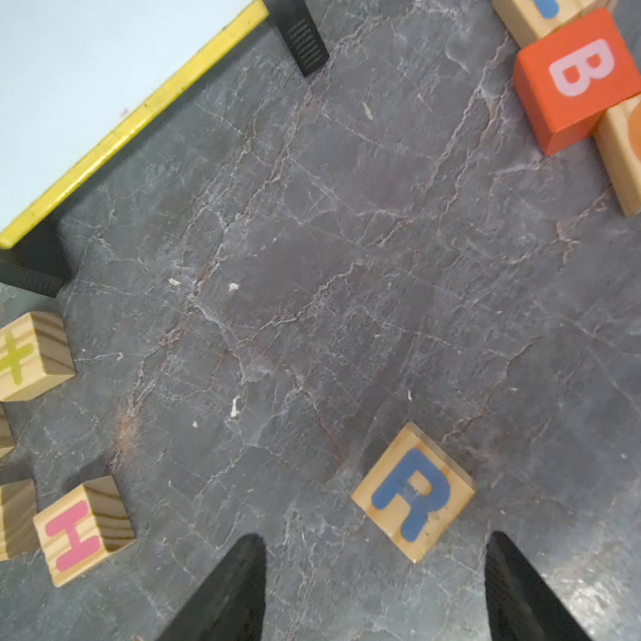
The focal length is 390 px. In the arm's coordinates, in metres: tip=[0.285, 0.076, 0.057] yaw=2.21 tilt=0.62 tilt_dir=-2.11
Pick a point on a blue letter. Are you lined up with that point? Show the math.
Blue letter: pixel (414, 462)
Going straight down, the gripper lands at: (407, 518)
Error right in the image ≈ 0.003 m
Error up in the image ≈ 0.017 m
Image right, in the arm's axes = (cos(yaw), sin(yaw)) = (cos(2.21), sin(2.21)) = (-0.597, 0.803)
Image up, in the arm's axes = (-sin(yaw), cos(yaw)) = (-0.803, -0.597)
Move = error right * image right + error up * image up = 0.003 * (-0.597, 0.803) + 0.017 * (-0.803, -0.597) = (-0.015, -0.008) m
Target = tip + move = (0.285, 0.076) + (-0.015, -0.008) = (0.270, 0.068) m
Distance to move = sqrt((-0.015)^2 + (-0.008)^2) = 0.017 m
Lined up (within 0.02 m)? 0.017 < 0.02, so yes
